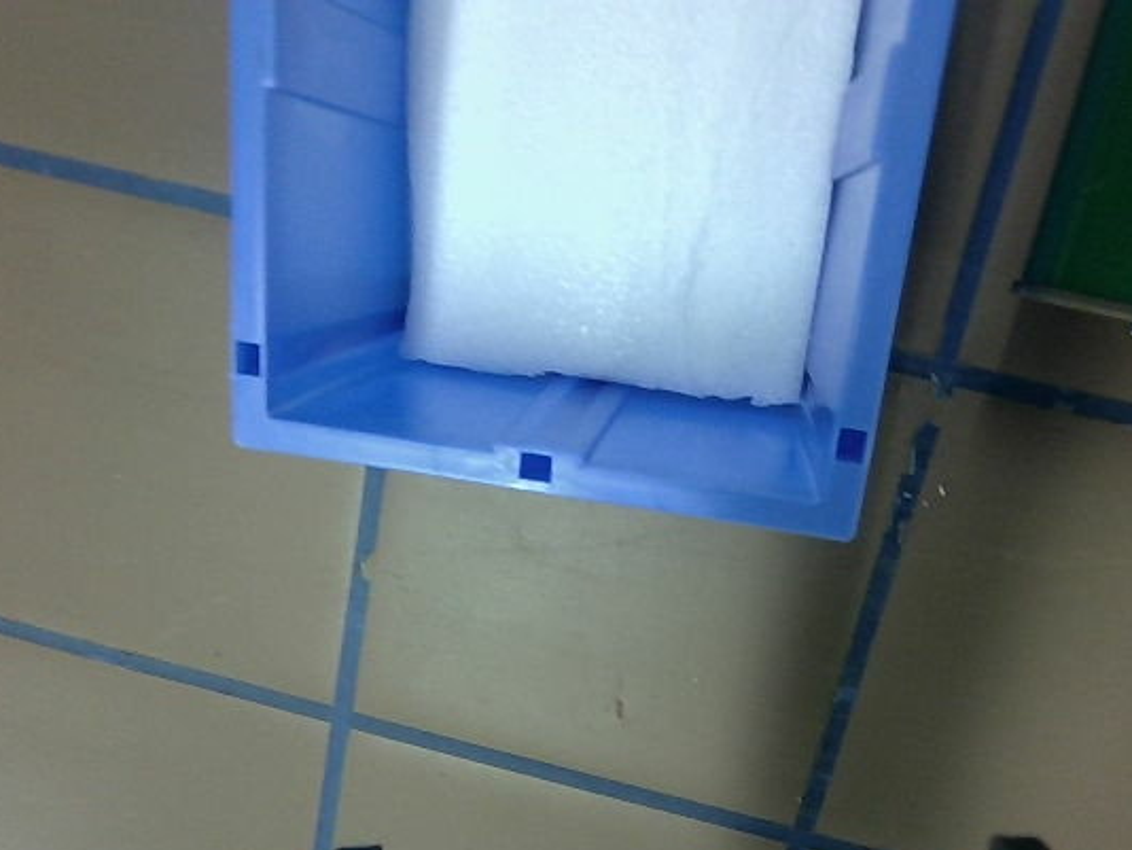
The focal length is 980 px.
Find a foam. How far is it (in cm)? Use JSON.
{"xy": [622, 157], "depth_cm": 38.8}
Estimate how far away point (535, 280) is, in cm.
40.6
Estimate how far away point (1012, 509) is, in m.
0.432
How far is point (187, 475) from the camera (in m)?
0.488
